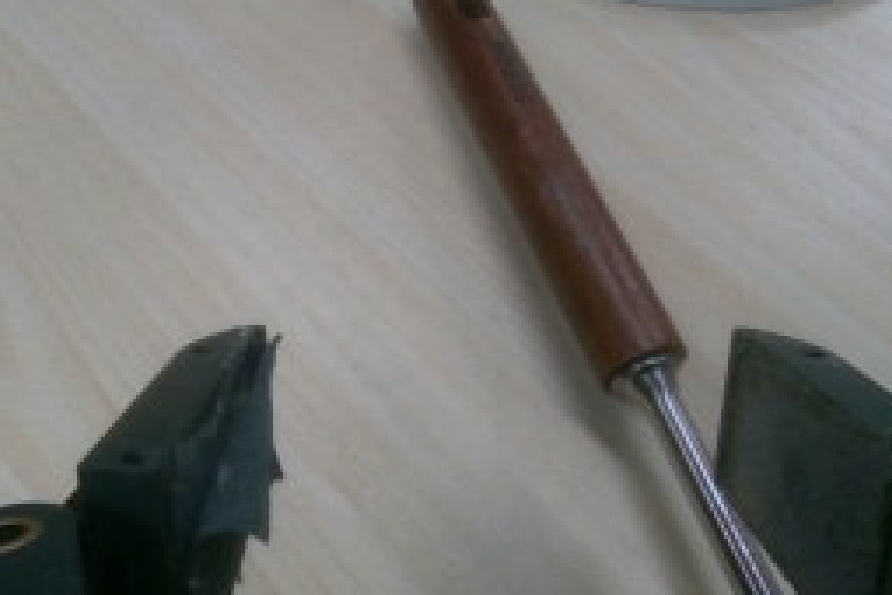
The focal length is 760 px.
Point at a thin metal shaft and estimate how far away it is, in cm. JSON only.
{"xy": [645, 379], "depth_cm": 13.4}
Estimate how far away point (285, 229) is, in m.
0.171
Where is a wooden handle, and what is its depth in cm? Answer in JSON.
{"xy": [603, 292], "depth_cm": 14.0}
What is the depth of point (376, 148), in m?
0.184
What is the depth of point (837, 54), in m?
0.205
